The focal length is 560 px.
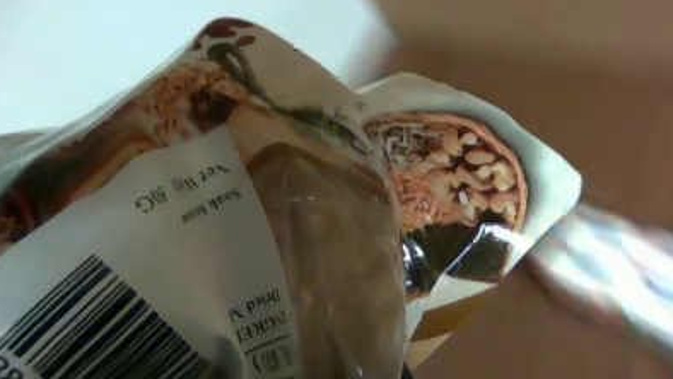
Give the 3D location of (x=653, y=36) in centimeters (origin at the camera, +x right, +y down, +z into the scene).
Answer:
(26.1, -12.7, 48.0)

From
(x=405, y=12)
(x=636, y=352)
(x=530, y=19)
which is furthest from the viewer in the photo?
(x=405, y=12)

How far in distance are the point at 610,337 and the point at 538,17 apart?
28.3 centimetres

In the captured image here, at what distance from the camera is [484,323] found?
0.462m

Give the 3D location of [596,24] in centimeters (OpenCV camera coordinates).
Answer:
(22.3, -14.2, 49.5)

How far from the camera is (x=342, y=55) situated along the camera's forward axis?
623 millimetres

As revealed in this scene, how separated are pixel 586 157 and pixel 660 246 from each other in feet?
0.436

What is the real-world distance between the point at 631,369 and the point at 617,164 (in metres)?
0.164

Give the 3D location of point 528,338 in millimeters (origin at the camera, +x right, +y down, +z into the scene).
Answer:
(148, 116, 442)

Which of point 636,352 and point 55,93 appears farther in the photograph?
point 636,352

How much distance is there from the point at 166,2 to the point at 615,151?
15.13 inches

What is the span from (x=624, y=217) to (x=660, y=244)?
0.085 m

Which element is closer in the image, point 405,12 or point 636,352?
point 636,352

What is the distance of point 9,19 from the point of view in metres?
0.329

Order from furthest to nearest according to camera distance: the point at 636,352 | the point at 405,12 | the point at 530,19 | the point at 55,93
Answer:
the point at 405,12 > the point at 530,19 > the point at 636,352 > the point at 55,93

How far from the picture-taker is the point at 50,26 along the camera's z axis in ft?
1.151

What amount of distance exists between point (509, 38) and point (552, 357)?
30.8 centimetres

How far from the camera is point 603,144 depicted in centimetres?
48.6

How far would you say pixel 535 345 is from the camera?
0.439 metres

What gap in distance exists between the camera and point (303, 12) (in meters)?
0.552

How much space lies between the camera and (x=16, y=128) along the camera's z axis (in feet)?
1.145

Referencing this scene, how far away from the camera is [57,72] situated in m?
0.363
